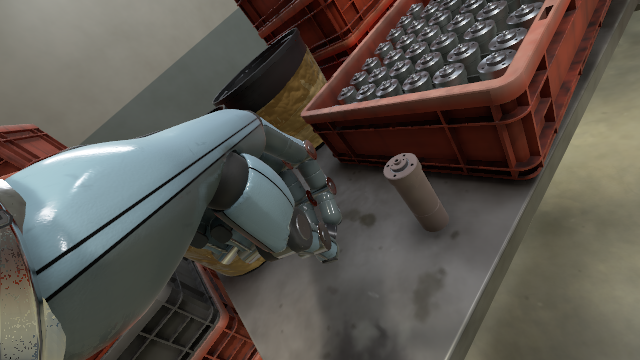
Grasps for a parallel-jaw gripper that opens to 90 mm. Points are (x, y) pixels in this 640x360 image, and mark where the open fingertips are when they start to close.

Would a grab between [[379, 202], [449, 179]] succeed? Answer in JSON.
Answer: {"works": true}

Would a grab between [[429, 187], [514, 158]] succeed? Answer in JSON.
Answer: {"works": false, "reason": "finger_hits_object"}

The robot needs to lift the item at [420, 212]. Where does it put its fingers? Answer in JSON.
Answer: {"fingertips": [[385, 195], [436, 166]]}

